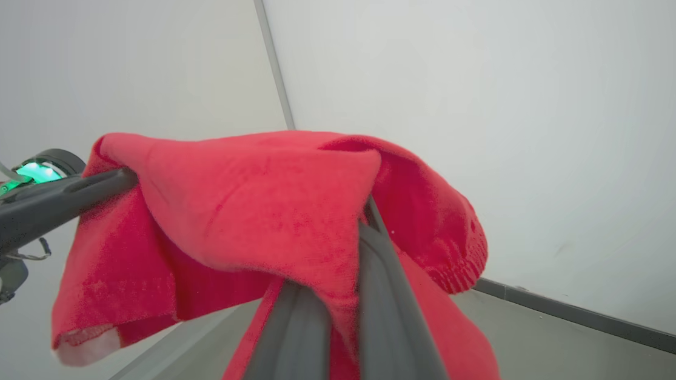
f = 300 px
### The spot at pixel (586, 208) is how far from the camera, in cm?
54.6

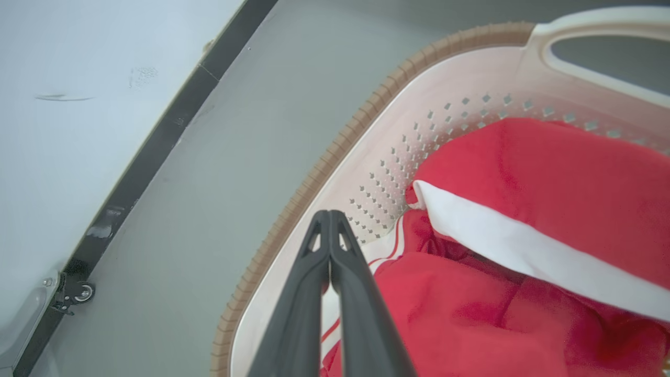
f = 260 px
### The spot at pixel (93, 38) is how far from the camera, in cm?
33.7

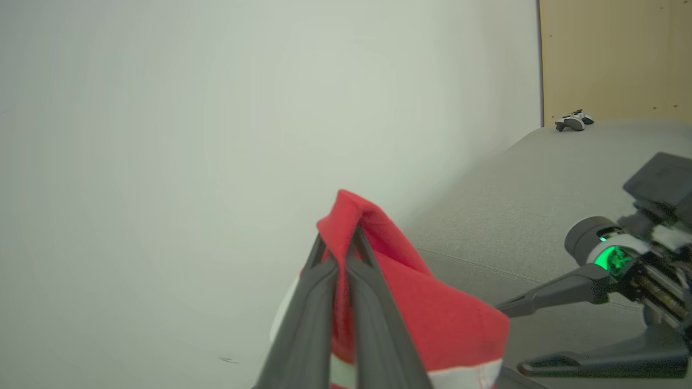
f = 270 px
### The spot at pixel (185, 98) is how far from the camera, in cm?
61.1

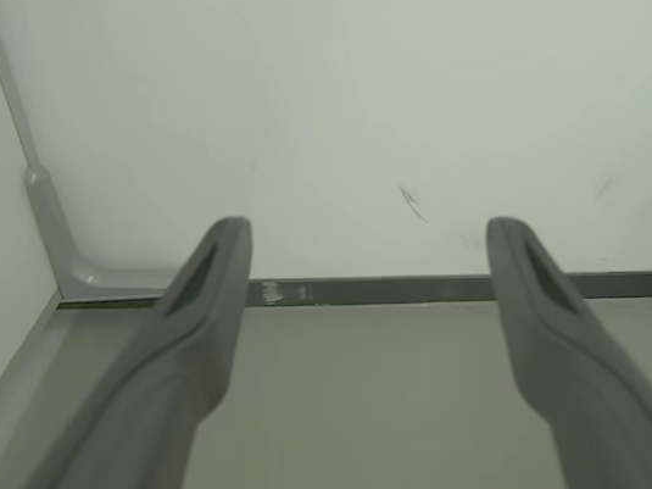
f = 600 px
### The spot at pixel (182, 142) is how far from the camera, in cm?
78.8

